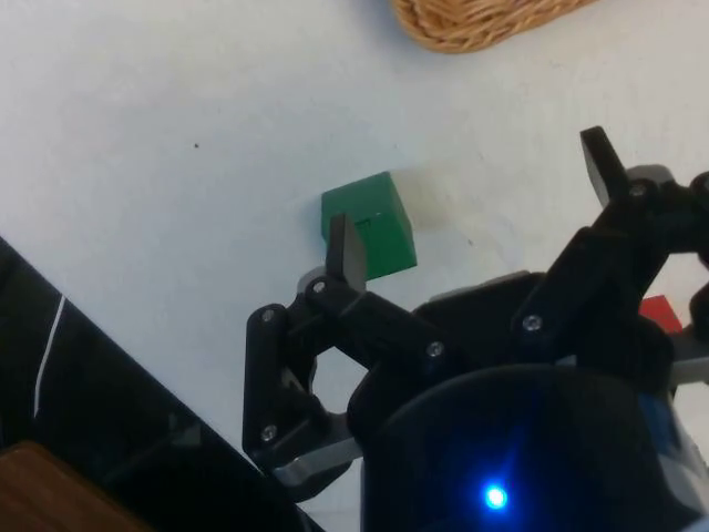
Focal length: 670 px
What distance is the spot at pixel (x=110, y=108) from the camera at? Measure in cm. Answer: ~42.8 cm
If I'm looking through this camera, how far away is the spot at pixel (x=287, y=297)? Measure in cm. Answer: ~52.5 cm
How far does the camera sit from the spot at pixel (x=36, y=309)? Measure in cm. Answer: ~120.3 cm
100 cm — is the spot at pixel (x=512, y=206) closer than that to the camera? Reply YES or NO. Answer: YES
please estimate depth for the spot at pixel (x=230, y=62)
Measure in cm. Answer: ~41.1 cm
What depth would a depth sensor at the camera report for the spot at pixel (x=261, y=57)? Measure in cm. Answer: ~41.0 cm
